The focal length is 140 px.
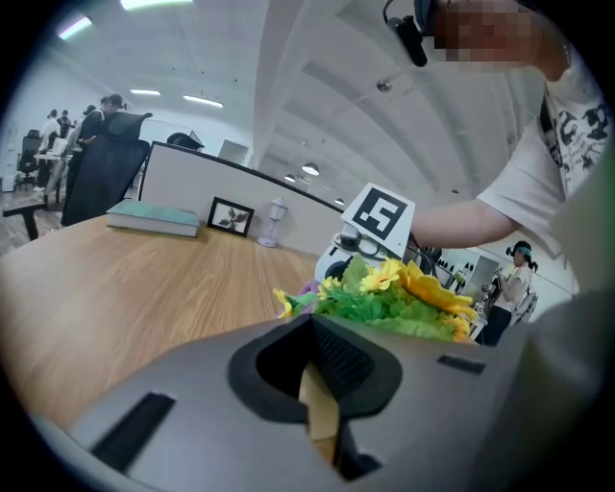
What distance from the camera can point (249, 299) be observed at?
22.6 cm

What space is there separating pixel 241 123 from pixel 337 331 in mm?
5461

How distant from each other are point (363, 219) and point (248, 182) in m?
0.47

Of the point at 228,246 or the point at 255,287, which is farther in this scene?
the point at 228,246

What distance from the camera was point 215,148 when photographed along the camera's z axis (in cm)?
352.6

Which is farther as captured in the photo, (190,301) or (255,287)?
(255,287)

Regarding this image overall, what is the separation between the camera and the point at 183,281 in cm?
18.7

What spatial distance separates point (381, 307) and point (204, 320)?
0.661 ft

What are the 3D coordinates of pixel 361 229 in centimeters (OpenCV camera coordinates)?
(6.8, -1.9, 17.7)

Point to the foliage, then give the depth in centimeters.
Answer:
(394,298), 10.7 centimeters

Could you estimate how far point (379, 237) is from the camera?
16.4 centimetres

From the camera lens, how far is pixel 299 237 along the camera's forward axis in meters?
0.65

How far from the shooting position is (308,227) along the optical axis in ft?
2.12

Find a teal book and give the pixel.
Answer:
(155, 220)

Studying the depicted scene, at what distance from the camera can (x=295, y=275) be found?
0.39 meters

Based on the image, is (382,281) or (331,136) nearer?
(382,281)

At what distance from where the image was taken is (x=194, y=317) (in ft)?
0.47

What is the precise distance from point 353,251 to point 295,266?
286mm

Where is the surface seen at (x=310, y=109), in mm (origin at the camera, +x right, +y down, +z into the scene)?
(68, -3422, 2877)
